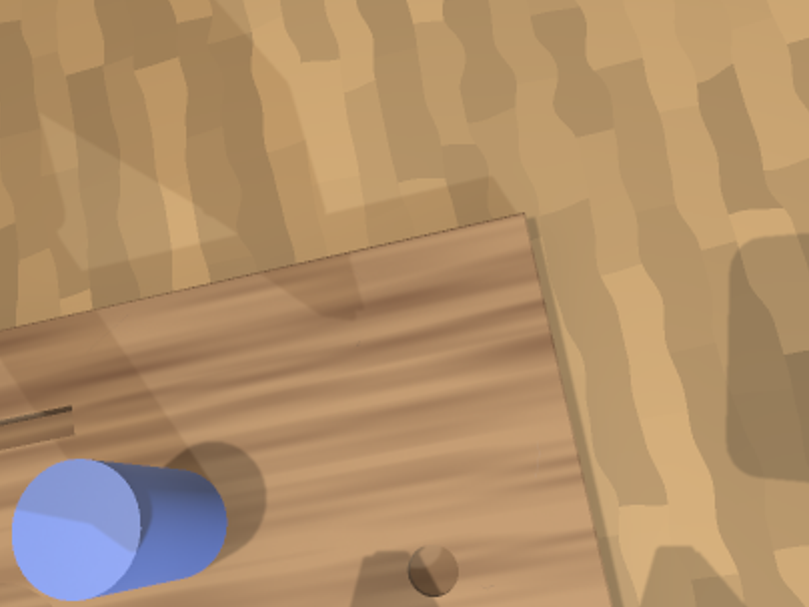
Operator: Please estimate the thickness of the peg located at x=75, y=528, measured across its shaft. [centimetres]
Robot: 2.4 centimetres
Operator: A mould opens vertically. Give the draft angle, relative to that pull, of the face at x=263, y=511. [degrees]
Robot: 90°
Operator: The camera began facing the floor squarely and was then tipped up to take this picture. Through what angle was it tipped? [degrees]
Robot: 15°
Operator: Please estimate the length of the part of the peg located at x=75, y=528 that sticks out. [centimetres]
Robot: 4.3 centimetres
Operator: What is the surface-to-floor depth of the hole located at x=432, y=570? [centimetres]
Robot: 0.4 centimetres
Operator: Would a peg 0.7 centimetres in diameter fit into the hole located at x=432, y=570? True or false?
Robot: true
